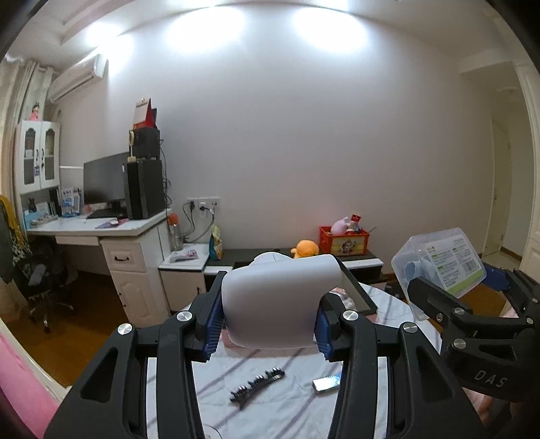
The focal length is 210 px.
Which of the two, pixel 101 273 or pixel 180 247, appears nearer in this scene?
pixel 180 247

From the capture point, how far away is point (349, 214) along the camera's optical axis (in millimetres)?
1504

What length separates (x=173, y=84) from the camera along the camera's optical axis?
1.20 meters

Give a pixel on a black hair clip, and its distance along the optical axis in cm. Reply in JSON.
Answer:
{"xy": [258, 385], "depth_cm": 22.6}

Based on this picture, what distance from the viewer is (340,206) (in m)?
1.49

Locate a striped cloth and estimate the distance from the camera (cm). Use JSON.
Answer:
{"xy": [270, 398], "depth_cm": 20.7}

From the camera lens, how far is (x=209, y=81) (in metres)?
1.22

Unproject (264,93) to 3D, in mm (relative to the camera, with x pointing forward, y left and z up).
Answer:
(1262, 2, 898)

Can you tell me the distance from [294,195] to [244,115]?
2.174 ft

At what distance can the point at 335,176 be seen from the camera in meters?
1.43

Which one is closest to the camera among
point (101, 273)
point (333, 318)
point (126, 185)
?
point (333, 318)

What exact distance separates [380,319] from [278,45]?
1743 millimetres

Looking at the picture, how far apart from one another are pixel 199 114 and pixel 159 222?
31.13 inches

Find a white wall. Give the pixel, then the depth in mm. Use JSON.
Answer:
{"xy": [304, 135], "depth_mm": 1348}

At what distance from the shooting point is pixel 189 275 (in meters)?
1.15

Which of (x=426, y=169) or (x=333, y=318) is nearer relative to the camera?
(x=333, y=318)

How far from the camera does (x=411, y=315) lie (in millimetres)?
330

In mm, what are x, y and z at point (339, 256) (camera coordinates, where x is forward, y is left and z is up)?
(1345, -506, -234)

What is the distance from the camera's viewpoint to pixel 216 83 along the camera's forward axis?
1.22m

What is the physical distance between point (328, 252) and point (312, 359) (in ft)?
3.71
